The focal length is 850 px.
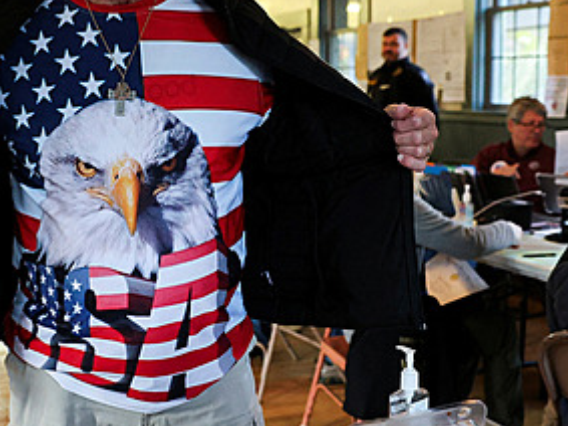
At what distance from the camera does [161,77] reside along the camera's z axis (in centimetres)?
145

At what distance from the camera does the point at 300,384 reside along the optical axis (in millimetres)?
4145

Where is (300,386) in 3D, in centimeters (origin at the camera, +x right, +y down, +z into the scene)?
(7, 83, 412)

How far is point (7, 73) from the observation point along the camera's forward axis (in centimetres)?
144

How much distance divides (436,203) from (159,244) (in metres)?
2.43

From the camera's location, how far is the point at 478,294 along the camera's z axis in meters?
3.40

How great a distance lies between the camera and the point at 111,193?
1.39 meters

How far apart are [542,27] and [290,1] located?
430 centimetres

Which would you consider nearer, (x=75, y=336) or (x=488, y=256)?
(x=75, y=336)

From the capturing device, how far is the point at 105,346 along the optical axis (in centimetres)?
138

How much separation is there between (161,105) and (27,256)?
35cm

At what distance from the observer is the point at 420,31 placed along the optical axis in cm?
835

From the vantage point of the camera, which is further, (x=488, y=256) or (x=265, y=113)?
(x=488, y=256)

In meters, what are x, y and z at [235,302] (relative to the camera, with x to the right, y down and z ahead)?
(-0.09, 0.16, 1.54)

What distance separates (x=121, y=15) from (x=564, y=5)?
5770 mm

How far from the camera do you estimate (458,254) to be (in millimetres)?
3314

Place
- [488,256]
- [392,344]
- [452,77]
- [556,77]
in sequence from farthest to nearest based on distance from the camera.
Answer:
[452,77] > [556,77] > [488,256] > [392,344]

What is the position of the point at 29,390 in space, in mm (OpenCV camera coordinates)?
(-441, 310, 1425)

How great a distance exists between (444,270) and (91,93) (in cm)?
217

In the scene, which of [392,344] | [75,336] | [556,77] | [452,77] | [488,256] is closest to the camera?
[75,336]

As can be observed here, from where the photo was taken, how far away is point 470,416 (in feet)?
4.07

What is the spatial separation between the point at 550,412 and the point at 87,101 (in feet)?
5.30
